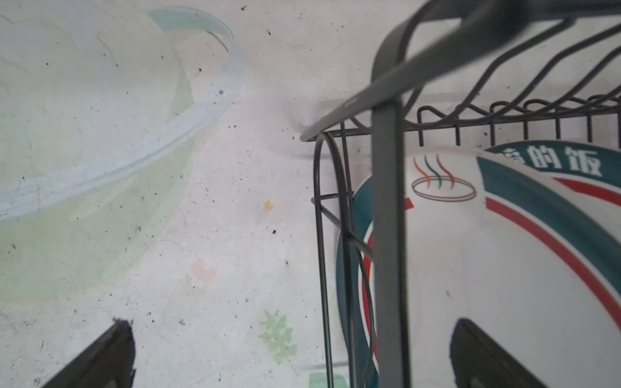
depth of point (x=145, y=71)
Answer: It's roughly 19.8 centimetres from the lens.
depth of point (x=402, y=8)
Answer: It's roughly 22.8 centimetres from the lens.
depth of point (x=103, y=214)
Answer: It's roughly 20.2 centimetres from the lens.
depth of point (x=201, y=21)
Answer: It's roughly 20.1 centimetres from the lens.
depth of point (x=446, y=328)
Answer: It's roughly 16.9 centimetres from the lens.
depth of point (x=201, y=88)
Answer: It's roughly 20.6 centimetres from the lens.
